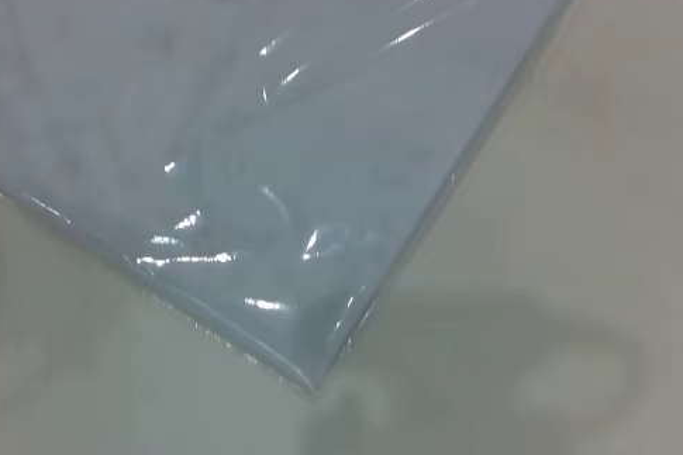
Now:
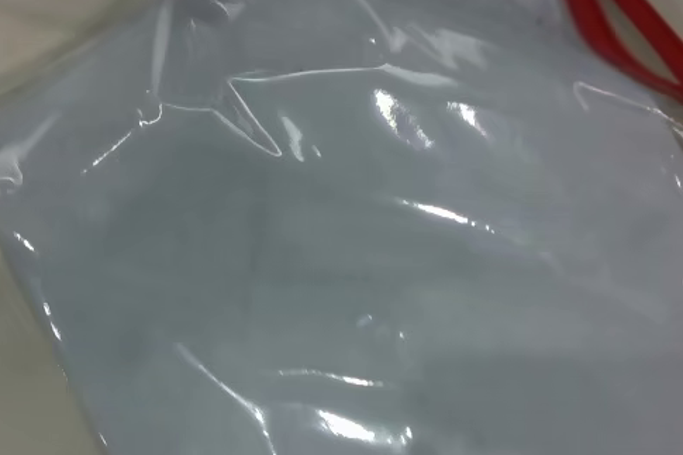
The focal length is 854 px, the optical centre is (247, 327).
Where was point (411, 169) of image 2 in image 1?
out of view
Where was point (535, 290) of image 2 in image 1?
out of view
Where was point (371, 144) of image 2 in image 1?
out of view
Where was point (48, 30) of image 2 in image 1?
out of view
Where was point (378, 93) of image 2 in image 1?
out of view
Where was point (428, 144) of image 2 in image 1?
out of view
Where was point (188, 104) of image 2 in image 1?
out of view
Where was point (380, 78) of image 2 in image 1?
out of view
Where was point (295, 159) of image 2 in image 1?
out of view
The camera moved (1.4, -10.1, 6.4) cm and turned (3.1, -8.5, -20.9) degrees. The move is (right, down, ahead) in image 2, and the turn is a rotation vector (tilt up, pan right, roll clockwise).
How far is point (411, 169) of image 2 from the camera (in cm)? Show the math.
Match in image 1: out of view, so can't triangulate
Depth by eye ≈ 30.4 cm
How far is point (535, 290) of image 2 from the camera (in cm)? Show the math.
Match in image 1: out of view, so can't triangulate
Depth by eye ≈ 29.3 cm
